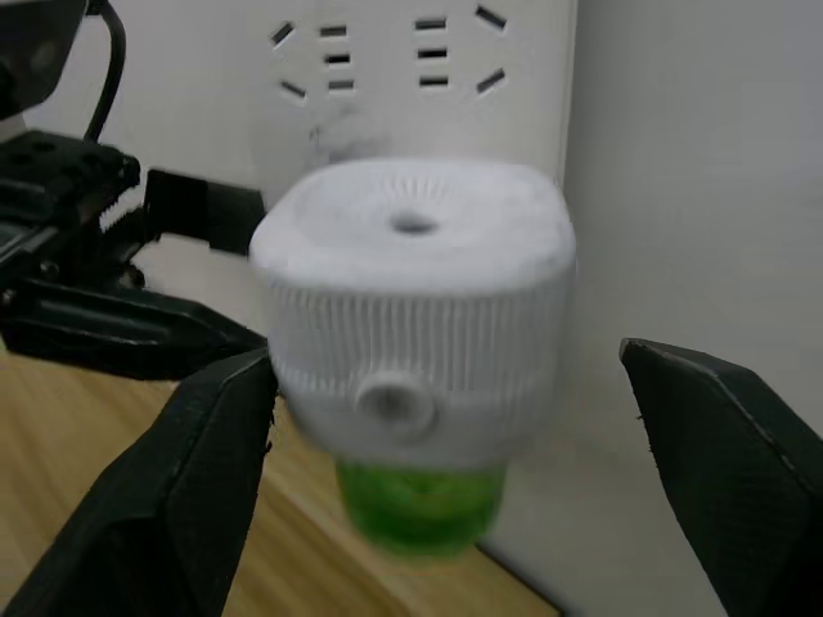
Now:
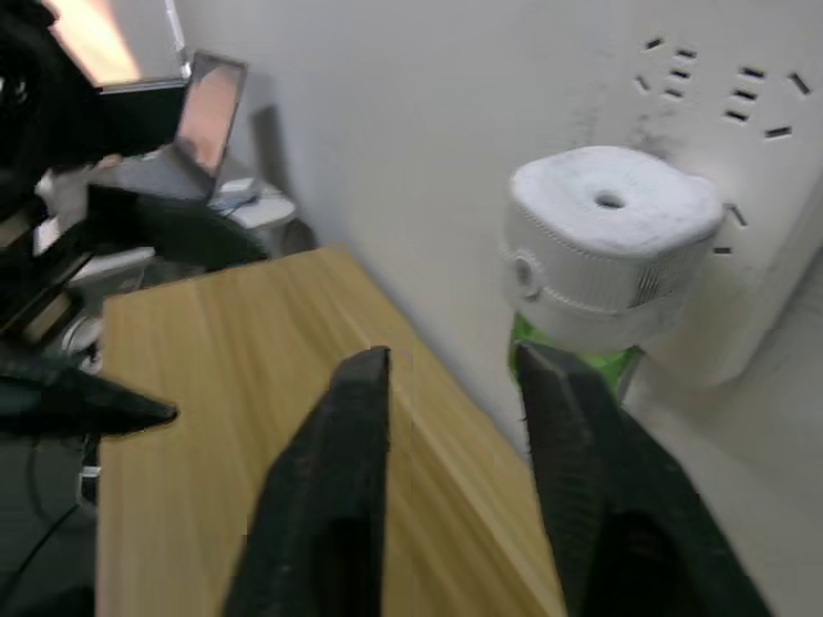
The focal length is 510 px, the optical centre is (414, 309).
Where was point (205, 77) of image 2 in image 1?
out of view
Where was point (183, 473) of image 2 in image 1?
out of view
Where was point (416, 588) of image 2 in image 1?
out of view
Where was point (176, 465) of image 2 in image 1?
out of view
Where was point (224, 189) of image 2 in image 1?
out of view
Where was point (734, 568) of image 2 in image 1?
on the gripper
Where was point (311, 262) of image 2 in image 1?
hidden
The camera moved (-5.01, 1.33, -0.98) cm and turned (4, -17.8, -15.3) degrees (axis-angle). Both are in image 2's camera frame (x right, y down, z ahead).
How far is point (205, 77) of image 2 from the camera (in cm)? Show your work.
Same point in image 1: out of view, so can't triangulate
Depth ≈ 98.7 cm
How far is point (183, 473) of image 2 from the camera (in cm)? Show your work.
Same point in image 1: out of view, so can't triangulate
Depth ≈ 37.0 cm
